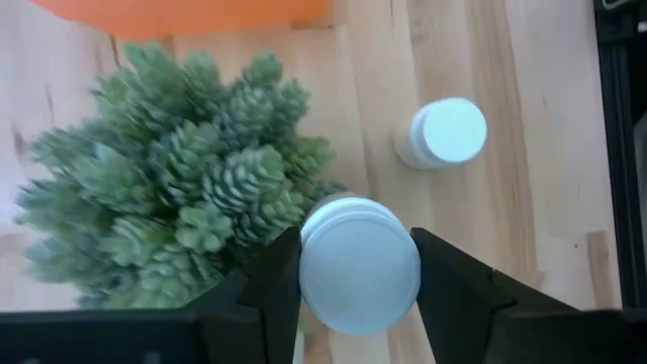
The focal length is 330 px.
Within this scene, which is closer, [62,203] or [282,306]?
[282,306]

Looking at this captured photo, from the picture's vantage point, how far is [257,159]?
0.433 feet

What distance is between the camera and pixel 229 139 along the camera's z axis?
0.141 metres

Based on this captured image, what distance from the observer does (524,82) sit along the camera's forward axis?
0.261 metres

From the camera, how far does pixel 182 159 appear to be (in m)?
0.132

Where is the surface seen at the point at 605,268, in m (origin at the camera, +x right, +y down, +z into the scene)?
(0.234, 0.070, 0.272)

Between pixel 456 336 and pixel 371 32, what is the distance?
23.7cm

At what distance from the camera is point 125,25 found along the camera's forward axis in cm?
21.9

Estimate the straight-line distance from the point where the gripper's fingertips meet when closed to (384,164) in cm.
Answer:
16.2

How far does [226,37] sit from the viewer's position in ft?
0.830

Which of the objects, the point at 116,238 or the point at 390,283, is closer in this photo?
the point at 390,283

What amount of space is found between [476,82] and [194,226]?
9.35 inches

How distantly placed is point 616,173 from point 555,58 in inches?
4.22

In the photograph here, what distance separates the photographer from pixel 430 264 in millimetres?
87

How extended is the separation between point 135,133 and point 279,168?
0.063m

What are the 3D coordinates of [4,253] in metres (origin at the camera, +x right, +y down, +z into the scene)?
(-0.258, 0.055, 0.260)

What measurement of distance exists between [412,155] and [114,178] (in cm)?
17.0

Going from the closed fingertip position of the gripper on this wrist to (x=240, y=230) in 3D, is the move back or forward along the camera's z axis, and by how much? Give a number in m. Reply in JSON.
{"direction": "forward", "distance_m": 0.032}

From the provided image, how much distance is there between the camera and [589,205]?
0.269 meters

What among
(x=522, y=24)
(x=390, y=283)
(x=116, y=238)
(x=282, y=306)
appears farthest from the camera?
(x=522, y=24)

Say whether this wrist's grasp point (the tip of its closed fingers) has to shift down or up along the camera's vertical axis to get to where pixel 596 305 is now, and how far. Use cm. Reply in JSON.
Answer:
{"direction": "down", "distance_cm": 8.3}

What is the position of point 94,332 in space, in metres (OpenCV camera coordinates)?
(-0.025, 0.016, 0.035)

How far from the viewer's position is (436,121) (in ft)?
0.633

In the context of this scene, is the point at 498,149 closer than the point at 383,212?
No

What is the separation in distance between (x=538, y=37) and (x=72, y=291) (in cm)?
42.9

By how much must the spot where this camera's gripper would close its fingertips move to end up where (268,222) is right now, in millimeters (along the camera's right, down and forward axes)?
(-35, -3, 31)

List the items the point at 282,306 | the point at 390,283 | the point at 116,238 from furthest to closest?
1. the point at 116,238
2. the point at 390,283
3. the point at 282,306
